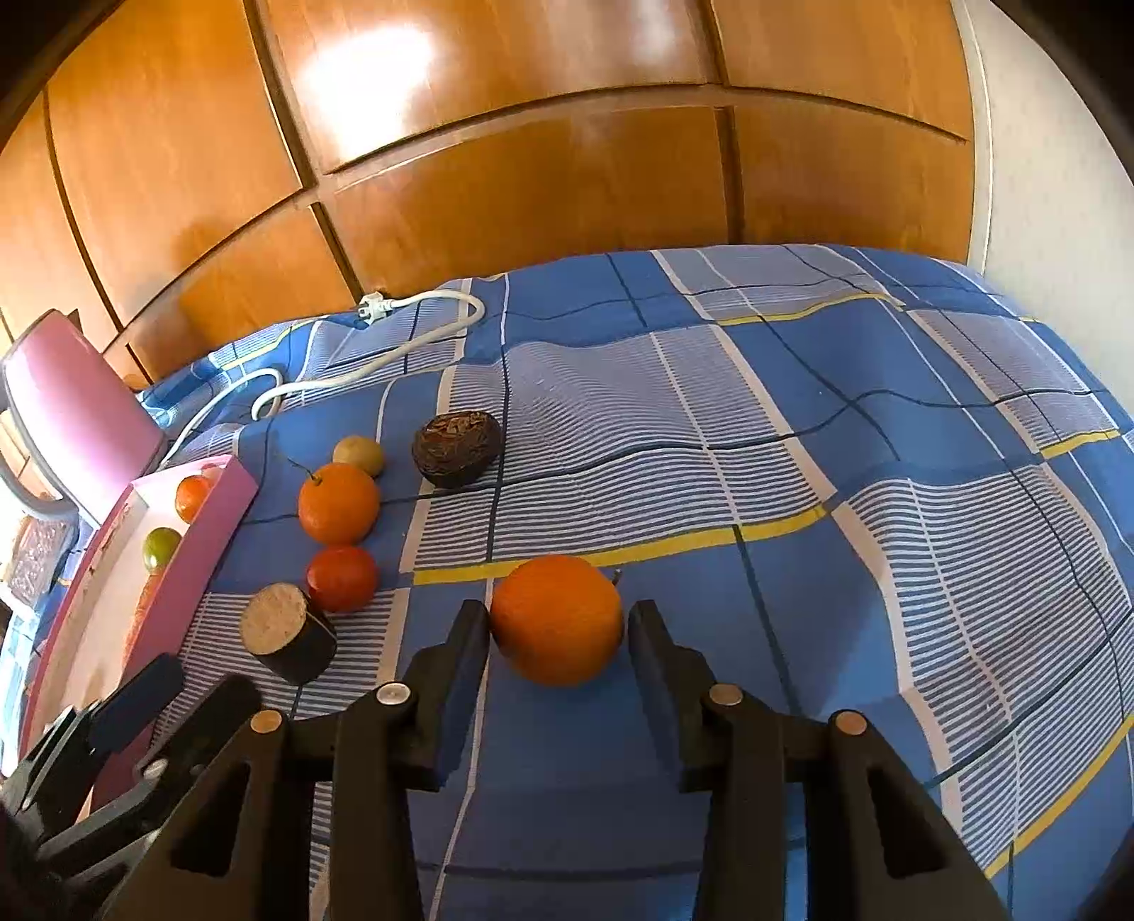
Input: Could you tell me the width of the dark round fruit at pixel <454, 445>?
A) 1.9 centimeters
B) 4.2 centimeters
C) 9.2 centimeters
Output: B
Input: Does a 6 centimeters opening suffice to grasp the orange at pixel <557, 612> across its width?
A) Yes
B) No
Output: A
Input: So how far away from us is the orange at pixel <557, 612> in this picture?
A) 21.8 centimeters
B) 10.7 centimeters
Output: B
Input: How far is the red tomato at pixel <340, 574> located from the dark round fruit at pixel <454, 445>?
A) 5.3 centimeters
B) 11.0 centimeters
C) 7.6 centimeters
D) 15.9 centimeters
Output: C
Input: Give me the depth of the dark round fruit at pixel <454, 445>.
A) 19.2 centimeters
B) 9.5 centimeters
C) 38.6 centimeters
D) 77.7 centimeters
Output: A
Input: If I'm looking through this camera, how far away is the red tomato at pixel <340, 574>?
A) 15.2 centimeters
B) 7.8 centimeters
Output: A
